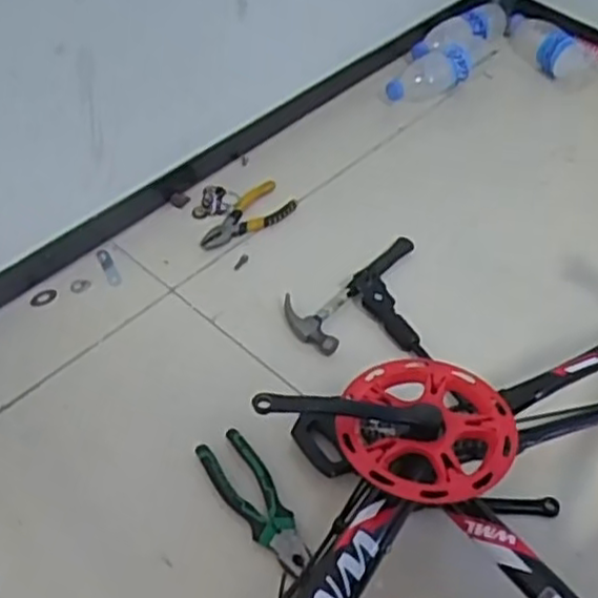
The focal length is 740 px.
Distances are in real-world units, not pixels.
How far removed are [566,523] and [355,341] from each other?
1.014ft

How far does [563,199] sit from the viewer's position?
3.836 ft

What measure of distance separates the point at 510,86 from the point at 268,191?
49.2 centimetres

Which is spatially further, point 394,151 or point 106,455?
point 394,151

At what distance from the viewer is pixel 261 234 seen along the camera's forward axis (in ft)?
3.273

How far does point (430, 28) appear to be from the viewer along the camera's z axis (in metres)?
1.207

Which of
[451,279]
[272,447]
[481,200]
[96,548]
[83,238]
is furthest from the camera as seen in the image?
[481,200]

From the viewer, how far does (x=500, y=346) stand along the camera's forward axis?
1017 millimetres

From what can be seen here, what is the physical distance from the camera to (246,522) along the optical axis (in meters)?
0.751

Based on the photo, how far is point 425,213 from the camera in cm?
112.2

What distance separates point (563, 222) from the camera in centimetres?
117.0

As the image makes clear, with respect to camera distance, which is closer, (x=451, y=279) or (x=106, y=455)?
(x=106, y=455)

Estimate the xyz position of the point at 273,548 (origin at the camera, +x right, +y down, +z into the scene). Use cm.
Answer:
(-2.5, 24.8, 73.5)

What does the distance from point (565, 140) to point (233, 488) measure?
2.660 ft

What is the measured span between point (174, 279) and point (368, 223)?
319 millimetres

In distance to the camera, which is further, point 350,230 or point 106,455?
point 350,230

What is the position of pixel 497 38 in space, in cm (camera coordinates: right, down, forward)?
(35.0, -45.9, 133.5)

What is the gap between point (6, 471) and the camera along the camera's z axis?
2.416 ft

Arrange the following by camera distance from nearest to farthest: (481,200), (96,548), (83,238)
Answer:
(96,548) < (83,238) < (481,200)

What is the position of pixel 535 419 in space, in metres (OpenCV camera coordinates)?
(0.269, 0.138, 0.850)

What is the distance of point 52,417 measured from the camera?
2.573 feet

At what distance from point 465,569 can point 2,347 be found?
0.563 meters

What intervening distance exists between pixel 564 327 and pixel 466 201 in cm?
24.4
